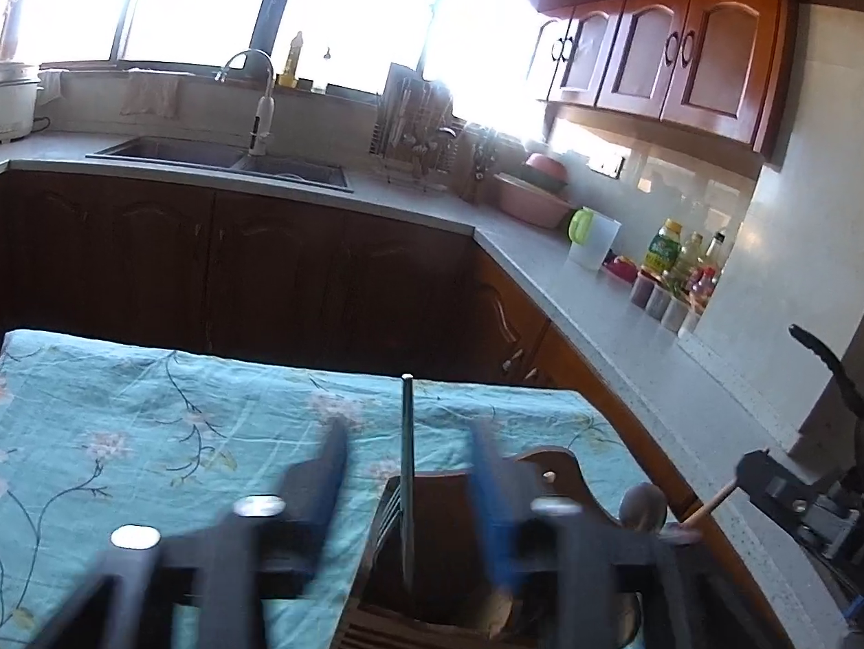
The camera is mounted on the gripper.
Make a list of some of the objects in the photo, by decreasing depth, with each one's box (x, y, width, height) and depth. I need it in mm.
- stainless steel sink: [89, 137, 263, 56]; 1236 mm
- clear plastic pitcher: [568, 207, 53, 63]; 1102 mm
- seasoning jar: [643, 219, 39, 56]; 1034 mm
- seasoning jar: [630, 271, 25, 37]; 945 mm
- seasoning jar: [645, 284, 27, 37]; 902 mm
- seasoning jar: [661, 297, 30, 36]; 848 mm

